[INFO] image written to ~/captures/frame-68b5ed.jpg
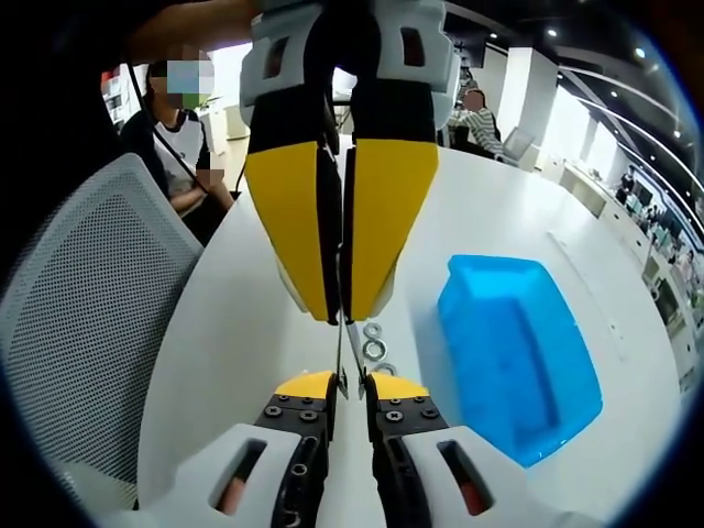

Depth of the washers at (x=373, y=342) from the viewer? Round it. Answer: 18 centimetres
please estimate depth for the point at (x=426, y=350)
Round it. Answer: 17 centimetres
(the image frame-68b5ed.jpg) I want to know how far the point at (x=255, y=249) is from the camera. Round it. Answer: 24 centimetres
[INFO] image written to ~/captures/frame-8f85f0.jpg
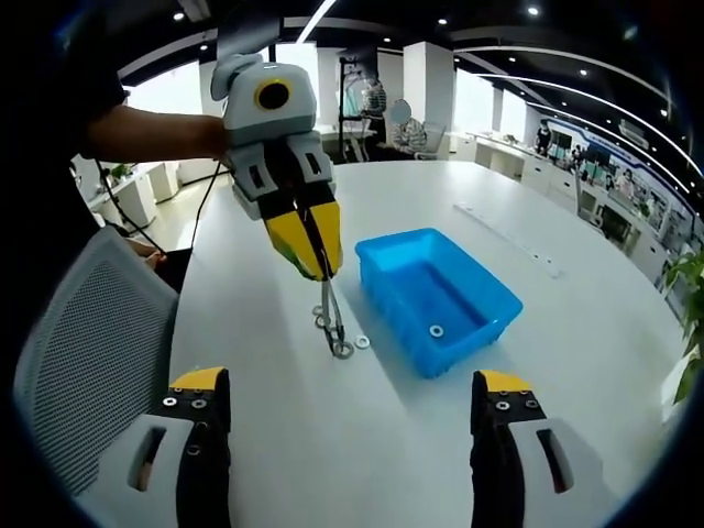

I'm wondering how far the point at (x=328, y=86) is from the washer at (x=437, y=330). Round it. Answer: 427 centimetres
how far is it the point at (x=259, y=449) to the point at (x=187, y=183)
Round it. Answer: 477 centimetres
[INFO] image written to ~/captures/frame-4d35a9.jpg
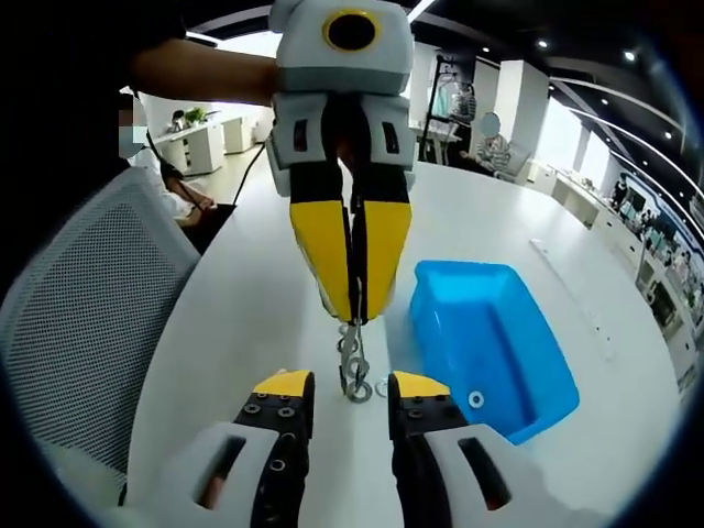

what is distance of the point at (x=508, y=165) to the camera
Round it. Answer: 173 centimetres
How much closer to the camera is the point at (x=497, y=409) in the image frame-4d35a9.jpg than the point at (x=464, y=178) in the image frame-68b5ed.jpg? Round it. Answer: 32 centimetres
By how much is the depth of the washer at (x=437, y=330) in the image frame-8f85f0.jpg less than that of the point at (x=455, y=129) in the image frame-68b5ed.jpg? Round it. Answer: 160 centimetres
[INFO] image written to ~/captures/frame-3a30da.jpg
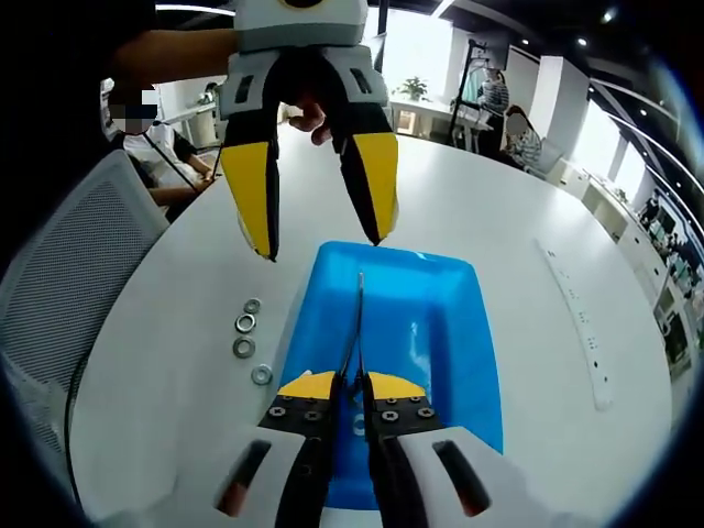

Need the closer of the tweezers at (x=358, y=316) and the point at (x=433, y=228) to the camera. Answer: the tweezers at (x=358, y=316)
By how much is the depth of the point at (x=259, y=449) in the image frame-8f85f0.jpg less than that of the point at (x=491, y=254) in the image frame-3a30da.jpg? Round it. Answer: 13 centimetres
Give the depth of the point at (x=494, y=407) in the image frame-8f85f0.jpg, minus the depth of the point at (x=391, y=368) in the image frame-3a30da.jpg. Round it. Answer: -9 centimetres
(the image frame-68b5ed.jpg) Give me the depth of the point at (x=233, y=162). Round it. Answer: 237 centimetres
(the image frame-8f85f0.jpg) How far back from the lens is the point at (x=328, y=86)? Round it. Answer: 305 centimetres
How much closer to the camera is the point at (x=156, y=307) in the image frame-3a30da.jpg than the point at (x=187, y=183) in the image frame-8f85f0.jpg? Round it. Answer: 319 centimetres
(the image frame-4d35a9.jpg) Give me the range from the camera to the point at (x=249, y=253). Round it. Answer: 27 centimetres
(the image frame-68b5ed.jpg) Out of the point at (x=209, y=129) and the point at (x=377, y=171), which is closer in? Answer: the point at (x=377, y=171)
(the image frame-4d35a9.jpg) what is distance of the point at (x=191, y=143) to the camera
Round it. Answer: 233 centimetres
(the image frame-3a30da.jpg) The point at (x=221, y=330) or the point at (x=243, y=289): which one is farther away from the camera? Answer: the point at (x=243, y=289)
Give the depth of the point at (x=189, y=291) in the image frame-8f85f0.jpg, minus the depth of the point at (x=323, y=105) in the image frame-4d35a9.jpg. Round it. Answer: 17 centimetres
